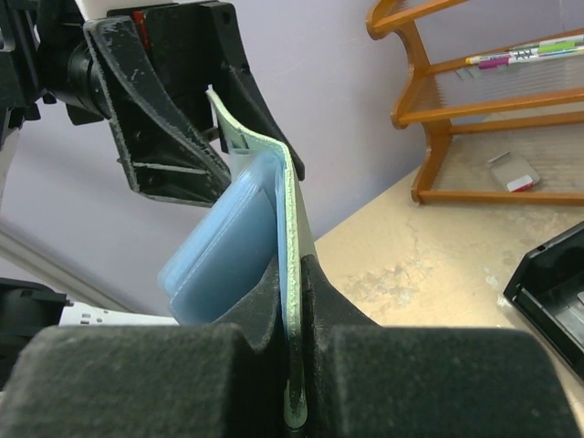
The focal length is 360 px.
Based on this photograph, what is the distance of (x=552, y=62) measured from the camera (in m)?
0.47

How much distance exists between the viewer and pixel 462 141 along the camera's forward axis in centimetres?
68.3

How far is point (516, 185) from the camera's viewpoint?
0.54m

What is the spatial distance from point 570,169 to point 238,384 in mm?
642

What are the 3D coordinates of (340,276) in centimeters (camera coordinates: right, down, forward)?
(7.6, 9.3, 64.2)

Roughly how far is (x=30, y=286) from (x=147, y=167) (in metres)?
0.27

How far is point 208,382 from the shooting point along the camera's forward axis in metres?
0.03

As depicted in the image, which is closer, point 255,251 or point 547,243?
point 255,251

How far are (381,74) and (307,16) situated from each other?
0.549 ft

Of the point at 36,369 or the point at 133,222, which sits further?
the point at 133,222

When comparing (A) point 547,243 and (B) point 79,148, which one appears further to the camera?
(B) point 79,148

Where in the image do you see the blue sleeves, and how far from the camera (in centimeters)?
[219, 255], 11.4 centimeters

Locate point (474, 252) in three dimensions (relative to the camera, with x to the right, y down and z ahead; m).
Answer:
(0.261, 0.042, 0.525)

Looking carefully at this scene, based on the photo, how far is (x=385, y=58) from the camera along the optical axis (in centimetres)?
62.4

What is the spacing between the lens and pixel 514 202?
53.1cm

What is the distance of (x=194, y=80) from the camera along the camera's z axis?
0.23m

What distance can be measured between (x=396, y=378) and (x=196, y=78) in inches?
9.59

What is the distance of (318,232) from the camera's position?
2.552 ft
